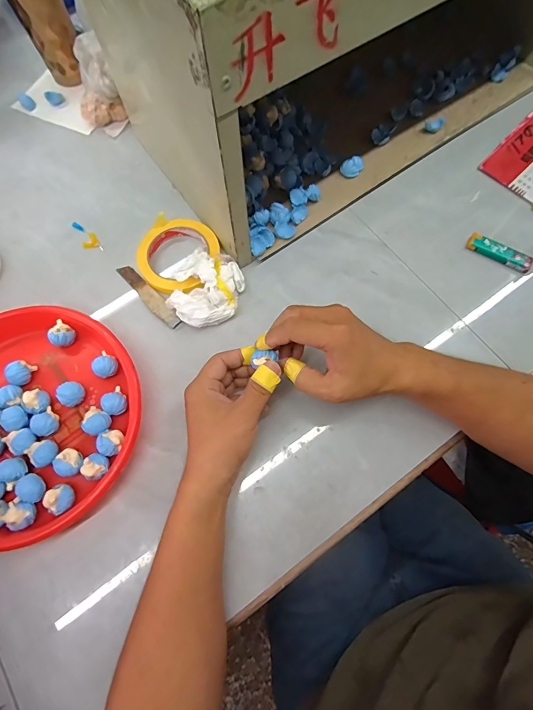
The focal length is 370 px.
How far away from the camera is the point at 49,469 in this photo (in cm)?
38.9

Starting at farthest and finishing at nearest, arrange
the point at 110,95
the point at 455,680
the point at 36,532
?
the point at 110,95 → the point at 36,532 → the point at 455,680

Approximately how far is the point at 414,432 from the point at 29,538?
15.97 inches

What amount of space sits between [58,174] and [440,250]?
0.552m

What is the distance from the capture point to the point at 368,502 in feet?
1.292

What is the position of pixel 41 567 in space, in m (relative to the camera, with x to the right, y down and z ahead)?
(-0.228, 0.215, 0.374)

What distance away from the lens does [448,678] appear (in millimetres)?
323

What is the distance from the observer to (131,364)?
1.344 feet

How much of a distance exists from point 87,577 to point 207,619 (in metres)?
0.141

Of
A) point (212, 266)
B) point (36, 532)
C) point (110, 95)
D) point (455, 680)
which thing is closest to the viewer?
point (455, 680)

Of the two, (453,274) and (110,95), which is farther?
(110,95)

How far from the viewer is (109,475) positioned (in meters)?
0.372

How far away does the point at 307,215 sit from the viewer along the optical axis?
1.595ft

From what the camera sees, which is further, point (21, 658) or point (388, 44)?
point (388, 44)

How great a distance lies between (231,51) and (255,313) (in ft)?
0.872

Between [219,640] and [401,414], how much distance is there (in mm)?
280

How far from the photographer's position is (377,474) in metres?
0.402

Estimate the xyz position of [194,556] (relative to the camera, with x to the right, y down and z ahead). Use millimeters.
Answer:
(-61, 171, 313)

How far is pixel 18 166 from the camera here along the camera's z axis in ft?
1.783

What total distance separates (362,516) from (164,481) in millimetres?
215

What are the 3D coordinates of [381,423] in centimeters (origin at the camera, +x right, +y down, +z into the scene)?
(12.8, 7.7, 41.2)

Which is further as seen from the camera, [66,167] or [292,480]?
[66,167]

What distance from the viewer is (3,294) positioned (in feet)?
1.548
